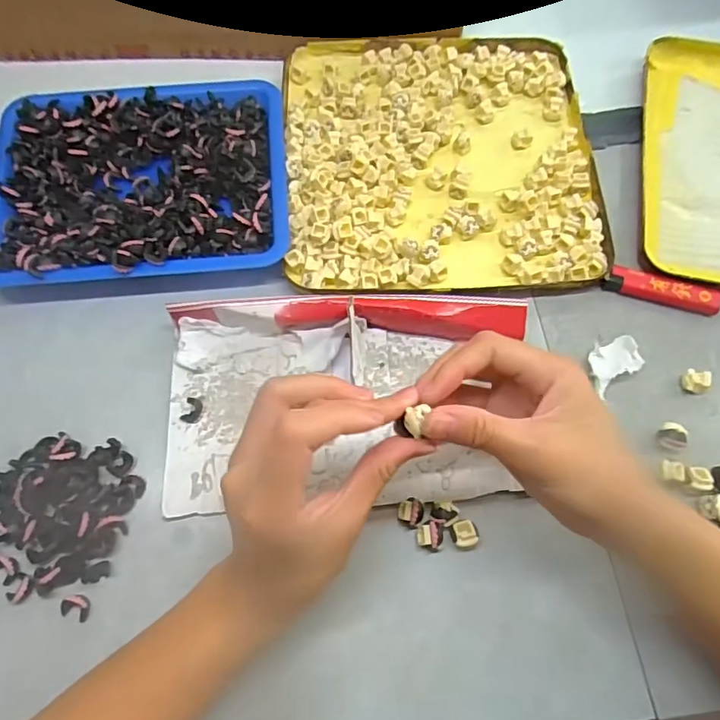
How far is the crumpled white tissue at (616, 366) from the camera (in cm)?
34.7
